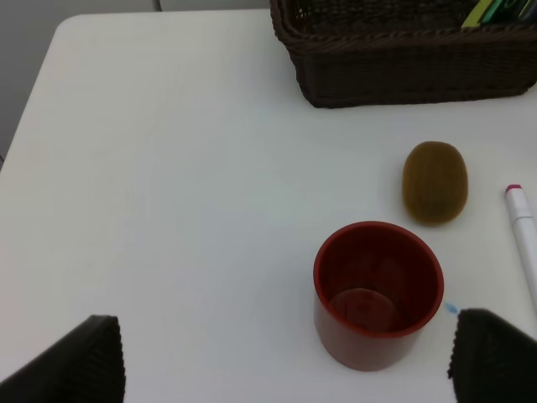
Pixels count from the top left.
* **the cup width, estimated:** 8 cm
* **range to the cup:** 41 cm
